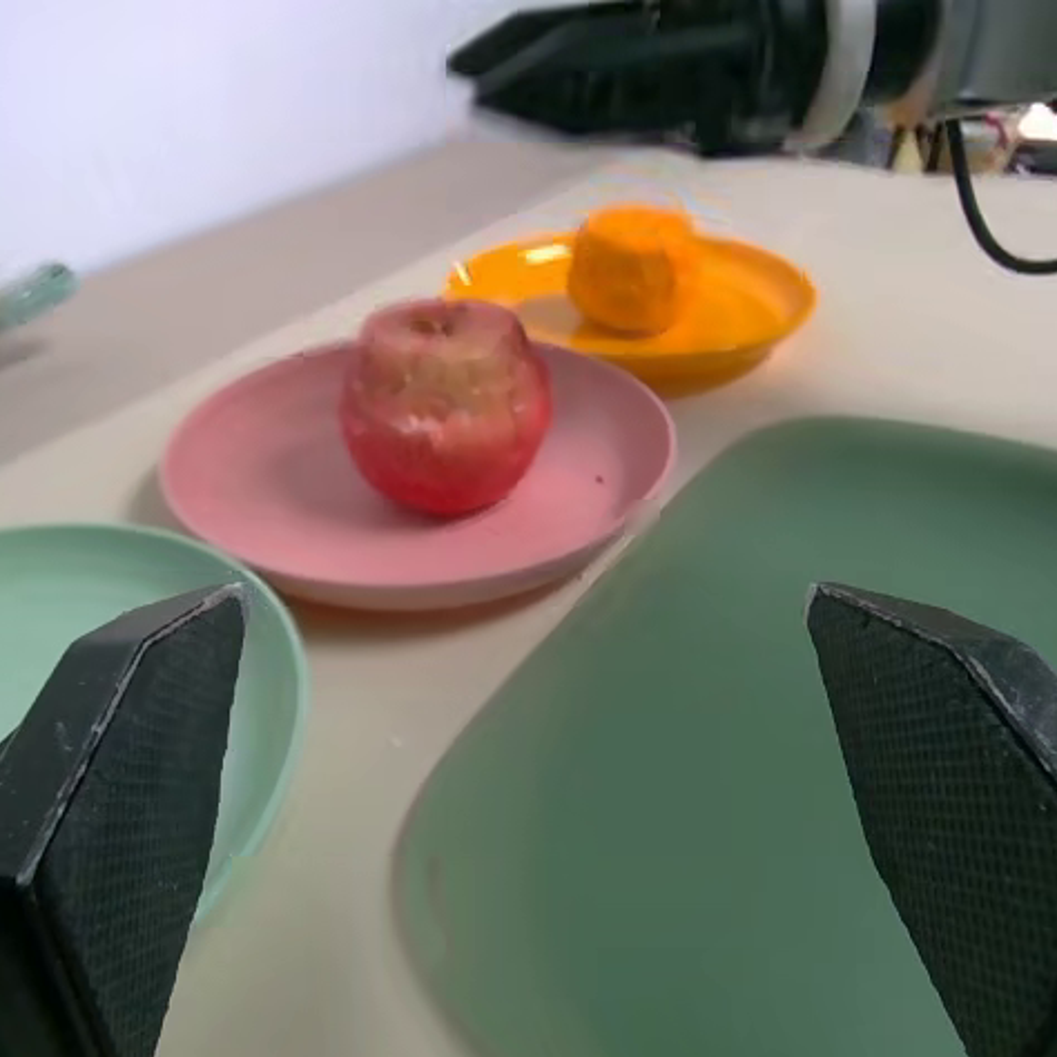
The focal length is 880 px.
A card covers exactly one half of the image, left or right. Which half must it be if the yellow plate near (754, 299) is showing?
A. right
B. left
B. left
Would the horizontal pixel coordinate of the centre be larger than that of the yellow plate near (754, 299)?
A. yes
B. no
B. no
